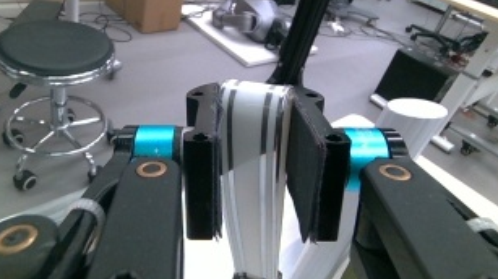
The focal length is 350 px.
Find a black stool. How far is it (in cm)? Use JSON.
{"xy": [54, 54], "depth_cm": 92.6}
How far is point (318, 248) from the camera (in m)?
0.178
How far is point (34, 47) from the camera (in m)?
0.928
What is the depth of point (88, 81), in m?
0.936
